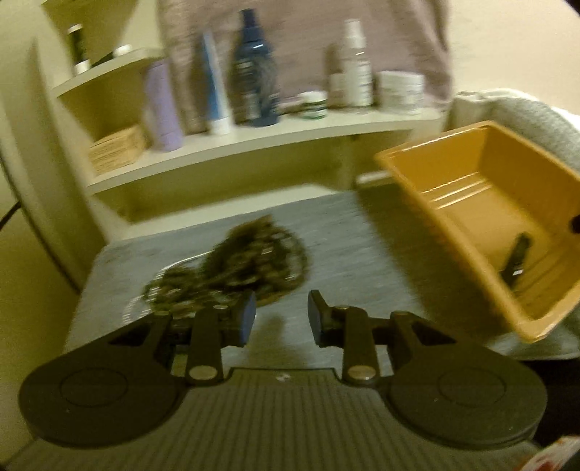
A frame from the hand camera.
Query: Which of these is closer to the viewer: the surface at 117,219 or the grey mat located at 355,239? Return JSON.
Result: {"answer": "grey mat located at 355,239"}
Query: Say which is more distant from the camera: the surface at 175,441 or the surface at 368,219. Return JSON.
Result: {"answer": "surface at 368,219"}
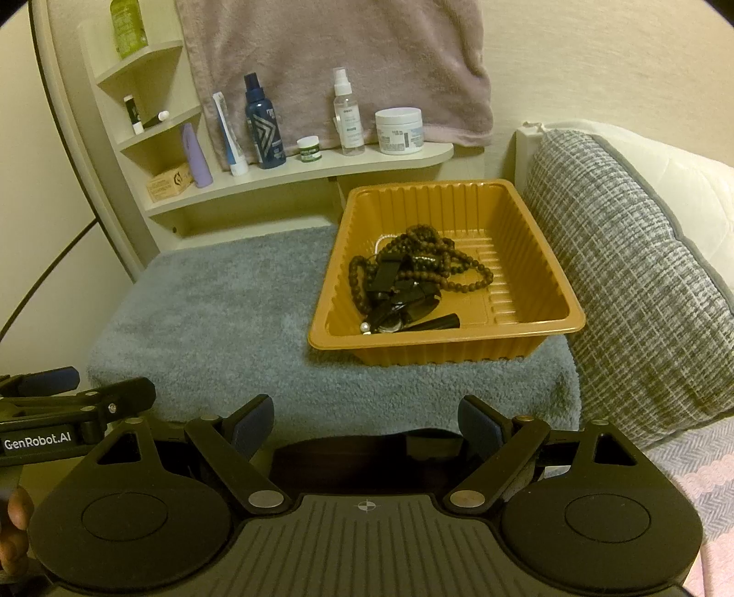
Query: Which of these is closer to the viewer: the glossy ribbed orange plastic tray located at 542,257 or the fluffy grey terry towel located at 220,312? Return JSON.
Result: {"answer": "glossy ribbed orange plastic tray"}
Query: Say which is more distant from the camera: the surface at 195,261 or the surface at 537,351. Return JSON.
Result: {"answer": "surface at 195,261"}
